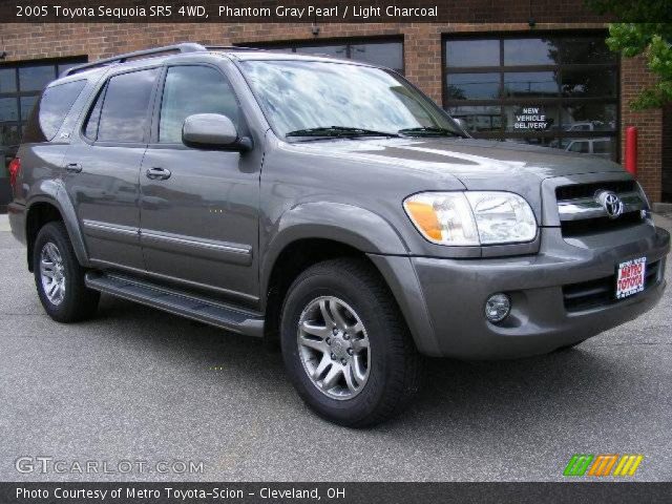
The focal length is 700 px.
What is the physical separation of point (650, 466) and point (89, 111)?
172 inches

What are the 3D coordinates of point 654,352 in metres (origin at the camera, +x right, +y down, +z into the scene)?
(2.03, 0.64, 4.48)

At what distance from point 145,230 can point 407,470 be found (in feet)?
7.79

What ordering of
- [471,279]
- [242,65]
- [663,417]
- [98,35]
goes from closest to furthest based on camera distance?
1. [471,279]
2. [663,417]
3. [242,65]
4. [98,35]

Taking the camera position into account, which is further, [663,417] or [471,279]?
[663,417]

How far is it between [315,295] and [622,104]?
11.3m

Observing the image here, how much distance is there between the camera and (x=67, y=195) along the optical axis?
521 cm

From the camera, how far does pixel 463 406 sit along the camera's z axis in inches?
144

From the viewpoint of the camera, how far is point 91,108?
523 cm

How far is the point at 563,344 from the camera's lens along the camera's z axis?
3139 millimetres

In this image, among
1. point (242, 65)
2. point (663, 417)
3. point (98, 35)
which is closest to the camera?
point (663, 417)

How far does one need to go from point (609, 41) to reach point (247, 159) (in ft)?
25.2

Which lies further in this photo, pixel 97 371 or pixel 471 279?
pixel 97 371

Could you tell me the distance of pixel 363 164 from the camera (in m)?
3.30

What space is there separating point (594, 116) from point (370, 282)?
11.3 metres

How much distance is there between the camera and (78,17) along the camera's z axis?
1410 centimetres

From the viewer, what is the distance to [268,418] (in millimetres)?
3580

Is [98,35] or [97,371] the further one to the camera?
[98,35]

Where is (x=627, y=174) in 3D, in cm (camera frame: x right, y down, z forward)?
(155, -41, 375)

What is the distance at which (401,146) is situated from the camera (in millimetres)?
3707

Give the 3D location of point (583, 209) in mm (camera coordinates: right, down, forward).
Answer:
(1143, -197, 3246)

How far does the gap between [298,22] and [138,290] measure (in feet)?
31.7

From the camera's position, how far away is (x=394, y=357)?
123 inches
